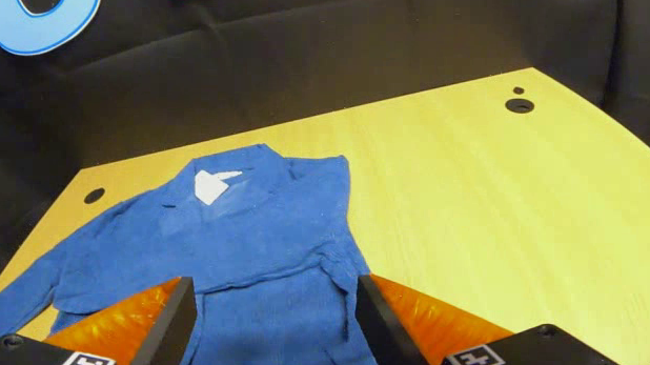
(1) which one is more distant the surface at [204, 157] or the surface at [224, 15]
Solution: surface at [204, 157]
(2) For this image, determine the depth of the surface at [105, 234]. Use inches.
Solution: 18.7
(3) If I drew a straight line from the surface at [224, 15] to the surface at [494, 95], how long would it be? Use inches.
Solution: 20.3
